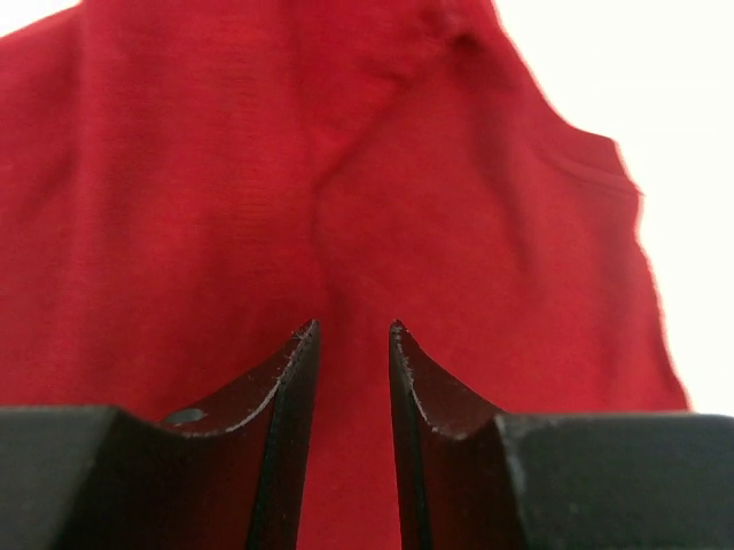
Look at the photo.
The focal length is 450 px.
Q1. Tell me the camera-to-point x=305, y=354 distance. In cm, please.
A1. 11.9

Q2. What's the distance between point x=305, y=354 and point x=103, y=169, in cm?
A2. 8.7

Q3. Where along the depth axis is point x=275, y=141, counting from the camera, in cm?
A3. 15.7

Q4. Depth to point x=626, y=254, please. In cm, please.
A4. 21.4

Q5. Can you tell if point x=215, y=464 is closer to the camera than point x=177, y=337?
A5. Yes.

